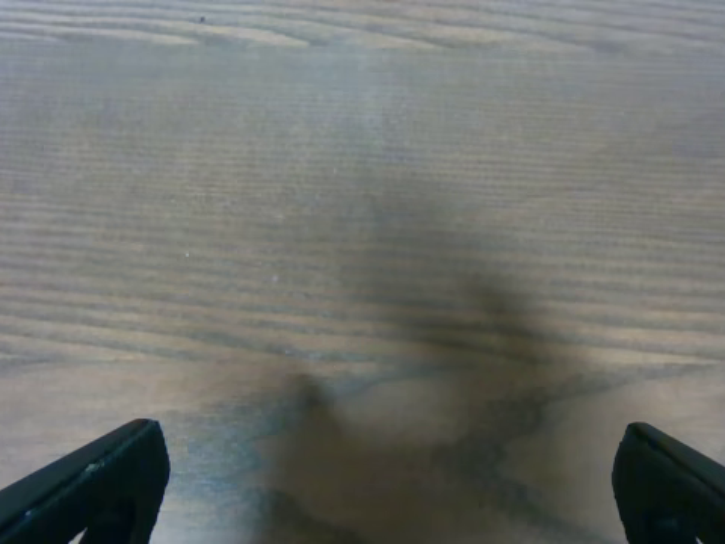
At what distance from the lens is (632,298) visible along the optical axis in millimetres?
196

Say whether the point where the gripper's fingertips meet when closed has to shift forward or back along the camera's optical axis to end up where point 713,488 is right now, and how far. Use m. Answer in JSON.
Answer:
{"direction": "back", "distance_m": 0.030}

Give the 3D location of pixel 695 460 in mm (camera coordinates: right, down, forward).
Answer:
(52, 29, 73)

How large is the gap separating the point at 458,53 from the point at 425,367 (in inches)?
7.11

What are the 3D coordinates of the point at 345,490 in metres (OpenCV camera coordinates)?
(-0.006, 0.074, 0.166)

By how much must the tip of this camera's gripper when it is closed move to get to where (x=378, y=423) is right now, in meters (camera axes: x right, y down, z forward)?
(0.002, 0.021, 0.081)

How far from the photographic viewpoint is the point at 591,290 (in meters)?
0.198

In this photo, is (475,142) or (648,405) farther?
(475,142)

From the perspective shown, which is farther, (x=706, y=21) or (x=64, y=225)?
(x=706, y=21)

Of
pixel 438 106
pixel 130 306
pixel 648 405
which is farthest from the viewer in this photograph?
pixel 438 106

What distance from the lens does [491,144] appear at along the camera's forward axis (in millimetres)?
237

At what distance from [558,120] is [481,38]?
71 mm

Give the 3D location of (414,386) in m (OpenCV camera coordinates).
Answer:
(0.020, 0.042, 0.182)

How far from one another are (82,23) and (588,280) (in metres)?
0.306

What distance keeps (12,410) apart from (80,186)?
0.332 feet

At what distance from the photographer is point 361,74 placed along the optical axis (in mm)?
262

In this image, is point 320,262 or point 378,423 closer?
point 378,423

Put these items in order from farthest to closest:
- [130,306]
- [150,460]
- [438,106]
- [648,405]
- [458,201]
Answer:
1. [438,106]
2. [458,201]
3. [130,306]
4. [648,405]
5. [150,460]

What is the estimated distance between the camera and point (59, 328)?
19.7cm

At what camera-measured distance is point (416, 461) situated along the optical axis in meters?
0.169

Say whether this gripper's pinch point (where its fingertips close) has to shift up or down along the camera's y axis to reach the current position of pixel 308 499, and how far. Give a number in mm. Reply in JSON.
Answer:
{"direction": "down", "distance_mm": 42}

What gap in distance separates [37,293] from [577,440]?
218mm

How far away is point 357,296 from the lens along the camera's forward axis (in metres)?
0.200

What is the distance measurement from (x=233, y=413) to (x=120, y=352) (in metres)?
0.052

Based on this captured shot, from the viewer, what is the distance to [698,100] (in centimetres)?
24.9

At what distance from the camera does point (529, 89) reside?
254 millimetres

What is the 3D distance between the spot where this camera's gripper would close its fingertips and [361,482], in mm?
81
